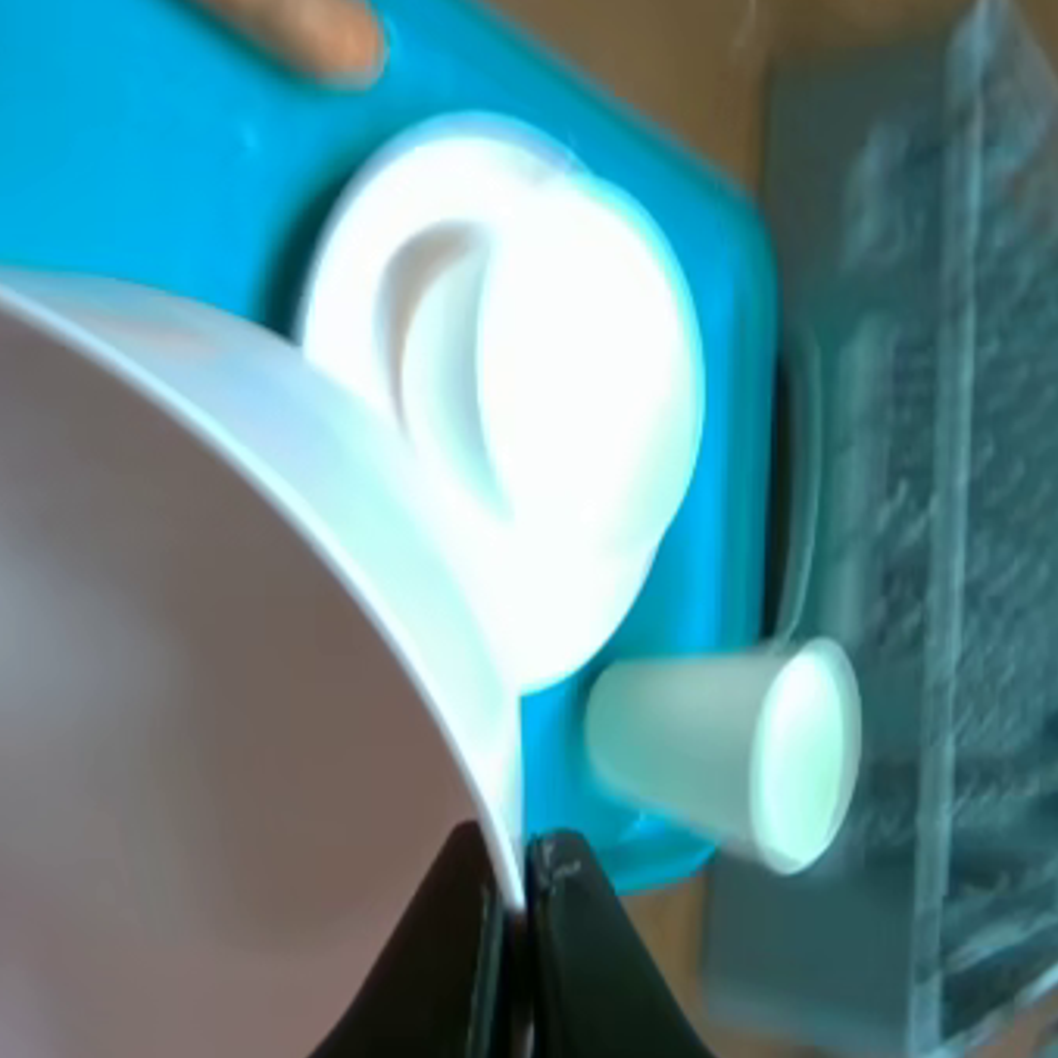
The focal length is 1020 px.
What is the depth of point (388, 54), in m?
0.324
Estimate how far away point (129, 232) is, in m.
0.256
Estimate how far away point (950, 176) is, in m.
0.462
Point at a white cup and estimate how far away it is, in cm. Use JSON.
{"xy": [719, 731], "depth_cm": 35.1}
